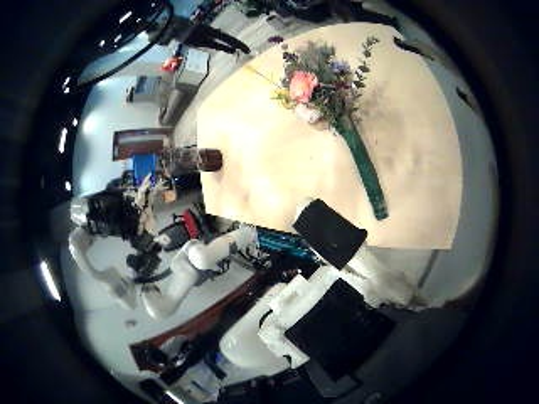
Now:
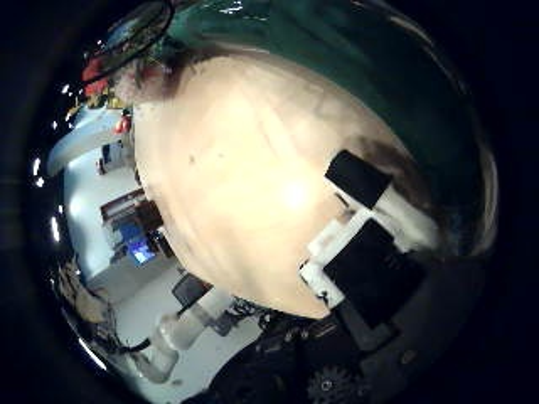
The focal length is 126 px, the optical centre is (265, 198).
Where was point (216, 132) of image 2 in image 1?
[329, 159]
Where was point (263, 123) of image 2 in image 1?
[344, 168]
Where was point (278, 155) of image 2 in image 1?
[344, 176]
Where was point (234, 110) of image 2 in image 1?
[339, 159]
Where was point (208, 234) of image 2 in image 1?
[292, 188]
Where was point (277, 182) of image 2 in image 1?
[340, 182]
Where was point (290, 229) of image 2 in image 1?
[337, 194]
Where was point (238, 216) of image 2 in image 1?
[321, 185]
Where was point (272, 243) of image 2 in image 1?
[328, 197]
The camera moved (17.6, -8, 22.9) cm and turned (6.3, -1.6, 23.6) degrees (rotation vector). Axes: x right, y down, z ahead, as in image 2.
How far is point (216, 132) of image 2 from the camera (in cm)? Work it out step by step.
In image 1: (329, 159)
Lens distortion: too large to triangulate
Estimated depth ~ 9.6 cm
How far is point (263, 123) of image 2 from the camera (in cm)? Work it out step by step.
In image 1: (344, 168)
Lens distortion: too large to triangulate
Estimated depth ~ 7.2 cm
